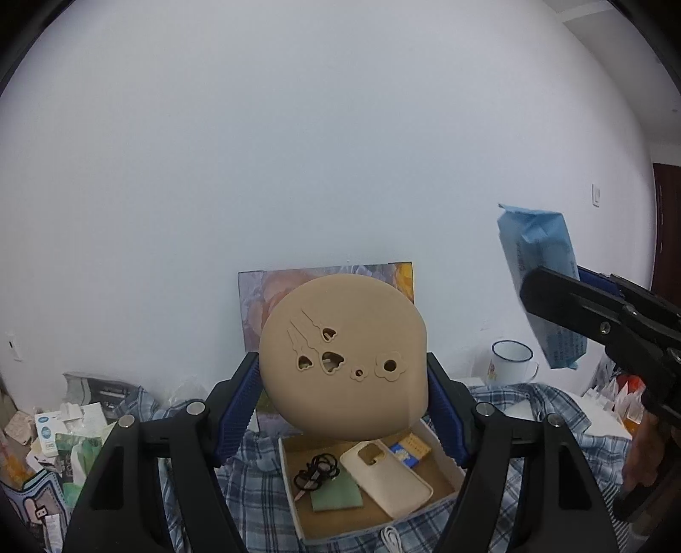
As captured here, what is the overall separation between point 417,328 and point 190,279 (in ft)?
1.35

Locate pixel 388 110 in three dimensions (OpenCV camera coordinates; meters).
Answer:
(0.090, -0.333, 0.407)

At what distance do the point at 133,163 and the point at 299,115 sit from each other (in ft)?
1.03

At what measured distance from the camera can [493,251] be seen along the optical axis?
53.2 cm

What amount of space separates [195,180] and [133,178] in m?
0.13

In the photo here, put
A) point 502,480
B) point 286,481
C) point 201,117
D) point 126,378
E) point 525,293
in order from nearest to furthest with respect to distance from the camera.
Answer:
point 502,480 → point 525,293 → point 286,481 → point 201,117 → point 126,378

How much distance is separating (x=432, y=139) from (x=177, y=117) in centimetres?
48.6

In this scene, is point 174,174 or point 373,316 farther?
point 174,174

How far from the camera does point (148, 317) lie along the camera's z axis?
0.39 meters

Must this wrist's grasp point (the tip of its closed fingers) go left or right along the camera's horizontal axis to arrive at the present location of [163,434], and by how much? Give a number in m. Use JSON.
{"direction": "left", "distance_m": 0.054}

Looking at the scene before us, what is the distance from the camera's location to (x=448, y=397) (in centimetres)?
7.9

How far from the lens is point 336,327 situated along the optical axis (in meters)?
0.10

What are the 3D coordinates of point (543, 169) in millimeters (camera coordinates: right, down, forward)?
(590, -342, 530)

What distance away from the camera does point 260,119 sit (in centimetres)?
36.2

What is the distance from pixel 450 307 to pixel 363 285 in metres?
0.48

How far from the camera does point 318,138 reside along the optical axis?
39.3cm

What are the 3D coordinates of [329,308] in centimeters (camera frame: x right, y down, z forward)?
(-0.5, 0.9, 11.0)

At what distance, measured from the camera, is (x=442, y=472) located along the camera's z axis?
0.32m

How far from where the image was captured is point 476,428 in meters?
0.07

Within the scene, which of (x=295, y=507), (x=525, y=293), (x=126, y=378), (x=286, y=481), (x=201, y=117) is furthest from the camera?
(x=126, y=378)

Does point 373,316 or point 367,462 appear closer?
point 373,316

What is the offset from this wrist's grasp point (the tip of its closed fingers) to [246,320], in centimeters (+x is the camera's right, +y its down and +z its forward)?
(-15.4, 2.0, 27.9)

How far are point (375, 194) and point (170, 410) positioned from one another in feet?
1.70

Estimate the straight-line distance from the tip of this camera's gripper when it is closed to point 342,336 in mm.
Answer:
32

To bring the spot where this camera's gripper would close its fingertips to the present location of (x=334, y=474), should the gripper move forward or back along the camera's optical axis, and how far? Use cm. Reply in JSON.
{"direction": "forward", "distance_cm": 18.2}

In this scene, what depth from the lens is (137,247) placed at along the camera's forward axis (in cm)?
35.8
